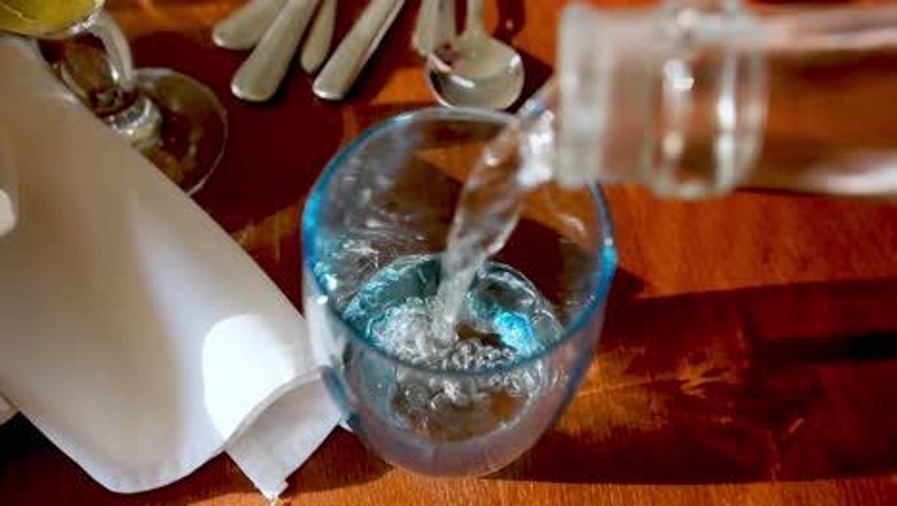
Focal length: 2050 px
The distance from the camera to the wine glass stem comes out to 69.4 cm.
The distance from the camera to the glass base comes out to 71.5 cm.
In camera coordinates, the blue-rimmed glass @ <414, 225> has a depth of 65.9 cm.
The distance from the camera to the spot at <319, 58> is 71.3 cm.
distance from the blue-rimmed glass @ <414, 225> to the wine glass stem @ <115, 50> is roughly 12.3 cm
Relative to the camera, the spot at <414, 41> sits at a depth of 72.2 cm.
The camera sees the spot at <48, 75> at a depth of 69.5 cm.
